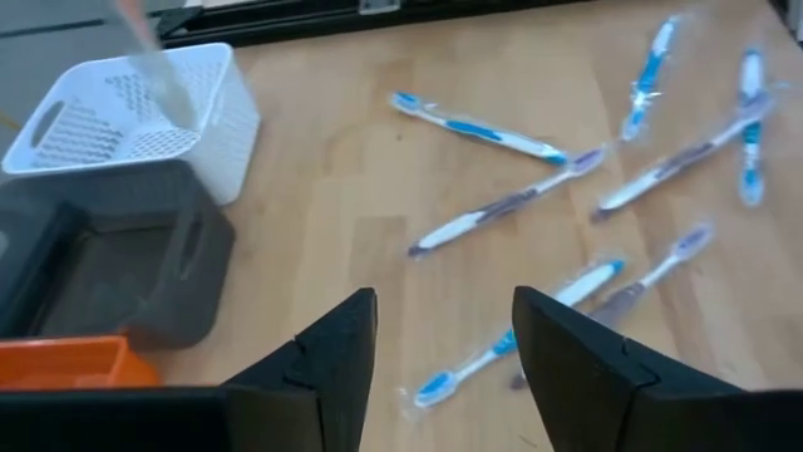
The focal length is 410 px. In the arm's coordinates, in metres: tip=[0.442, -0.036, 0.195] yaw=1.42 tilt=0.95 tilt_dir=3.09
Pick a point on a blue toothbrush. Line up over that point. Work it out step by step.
Blue toothbrush: at (439, 388)
Where the gripper would land: (463, 422)
Gap right in the image ≈ -0.014 m
Gap up in the image ≈ 0.020 m
Image right, in the arm's axes = (cos(yaw), sin(yaw)) = (cos(1.42), sin(1.42)) = (0.150, 0.989)
Image up, in the arm's axes = (-sin(yaw), cos(yaw)) = (-0.989, 0.150)
Move = gap right × image right + gap up × image up = -0.014 × (0.150, 0.989) + 0.020 × (-0.989, 0.150) = (-0.022, -0.011) m
Target = tip + move = (0.442, -0.036) + (-0.022, -0.011) = (0.420, -0.047) m
Length of the move = √((-0.022)² + (-0.011)²) = 0.025 m
Lined up before moving (within 0.02 m)? 0.025 ≥ 0.02, so no
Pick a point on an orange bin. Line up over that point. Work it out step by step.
Orange bin: at (70, 363)
Where the gripper would land: (463, 422)
Gap right in the image ≈ -0.297 m
Gap up in the image ≈ 0.043 m
Image right, in the arm's axes = (cos(yaw), sin(yaw)) = (cos(1.42), sin(1.42)) = (0.150, 0.989)
Image up, in the arm's axes = (-sin(yaw), cos(yaw)) = (-0.989, 0.150)
Move = gap right × image right + gap up × image up = -0.297 × (0.150, 0.989) + 0.043 × (-0.989, 0.150) = (-0.087, -0.287) m
Target = tip + move = (0.442, -0.036) + (-0.087, -0.287) = (0.355, -0.323) m
Length of the move = √((-0.087)² + (-0.287)²) = 0.300 m
Lined up before moving (within 0.02 m)? 0.300 ≥ 0.02, so no
